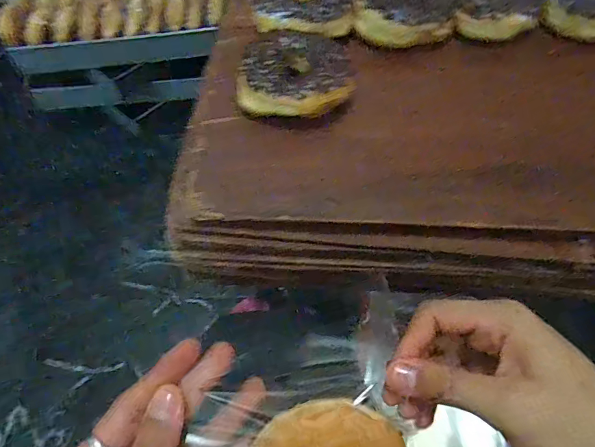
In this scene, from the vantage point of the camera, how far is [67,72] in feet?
2.868

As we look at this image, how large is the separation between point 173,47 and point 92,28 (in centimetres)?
15.3

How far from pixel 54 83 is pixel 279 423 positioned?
3.007ft

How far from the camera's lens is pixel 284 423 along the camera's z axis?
0.227 metres

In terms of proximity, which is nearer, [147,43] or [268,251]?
[268,251]

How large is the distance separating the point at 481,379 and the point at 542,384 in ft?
0.091

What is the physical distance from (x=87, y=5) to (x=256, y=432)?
0.851m

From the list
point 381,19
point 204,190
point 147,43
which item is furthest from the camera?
point 147,43

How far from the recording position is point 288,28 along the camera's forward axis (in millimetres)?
397

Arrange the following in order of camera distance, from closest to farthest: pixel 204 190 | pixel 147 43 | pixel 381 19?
pixel 204 190
pixel 381 19
pixel 147 43

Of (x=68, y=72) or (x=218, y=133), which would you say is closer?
(x=218, y=133)

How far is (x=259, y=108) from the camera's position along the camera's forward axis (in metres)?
0.356

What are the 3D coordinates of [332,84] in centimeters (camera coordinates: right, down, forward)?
(2.9, -11.6, 35.1)

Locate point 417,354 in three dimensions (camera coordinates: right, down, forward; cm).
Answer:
(7.1, 7.7, 24.7)

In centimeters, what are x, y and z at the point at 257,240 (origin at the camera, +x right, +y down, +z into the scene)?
(-3.2, 1.4, 33.9)

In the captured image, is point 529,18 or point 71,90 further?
point 71,90

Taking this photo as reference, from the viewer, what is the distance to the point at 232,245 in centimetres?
34.3

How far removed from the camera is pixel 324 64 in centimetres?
35.8

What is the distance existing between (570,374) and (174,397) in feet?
0.662

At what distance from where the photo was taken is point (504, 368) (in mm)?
227

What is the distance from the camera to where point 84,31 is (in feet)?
2.609

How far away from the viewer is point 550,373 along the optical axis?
0.210m

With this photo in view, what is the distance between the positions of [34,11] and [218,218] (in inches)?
29.80
